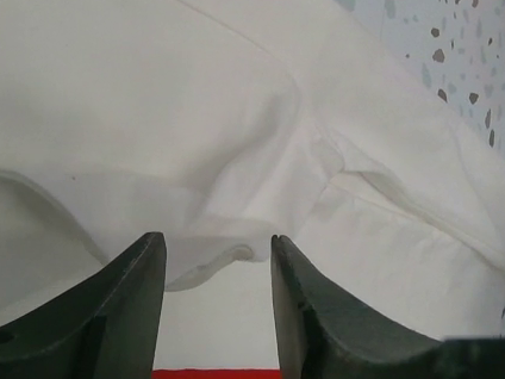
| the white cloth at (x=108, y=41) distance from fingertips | 0.115 metres |
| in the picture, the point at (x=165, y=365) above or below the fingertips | below |
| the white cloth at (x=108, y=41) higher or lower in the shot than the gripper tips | higher |
